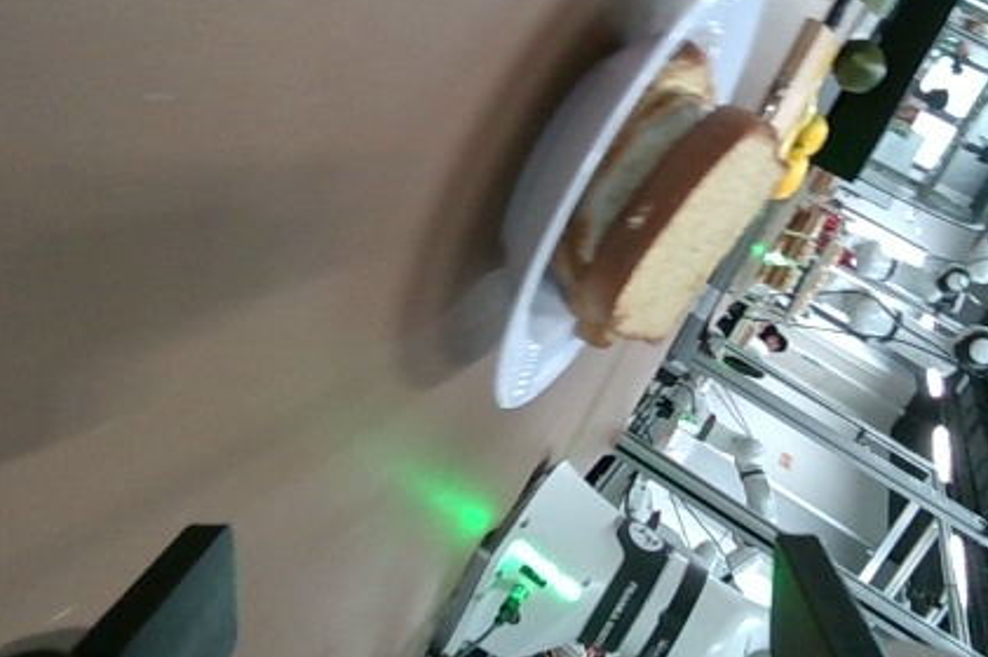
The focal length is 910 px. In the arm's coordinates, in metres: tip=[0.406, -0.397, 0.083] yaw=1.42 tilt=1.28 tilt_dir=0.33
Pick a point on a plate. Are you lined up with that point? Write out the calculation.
Plate: pixel (559, 343)
Going straight down, the gripper lands at: (128, 325)
Offset right in the picture ≈ 0.120 m
Offset up in the picture ≈ -0.255 m
Picture right, in the arm's axes = (cos(yaw), sin(yaw)) = (cos(1.42), sin(1.42)) = (0.150, 0.989)
Picture up, in the arm's axes = (-sin(yaw), cos(yaw)) = (-0.989, 0.150)
Move = offset right × picture right + offset up × picture up = 0.120 × (0.150, 0.989) + (-0.255) × (-0.989, 0.150) = (0.270, 0.080) m
New position = tip + move = (0.406, -0.397) + (0.270, 0.080) = (0.676, -0.317) m
Distance to move = √(0.270² + 0.080²) = 0.282 m
Lined up (within 0.02 m)? 0.282 ≥ 0.02, so no
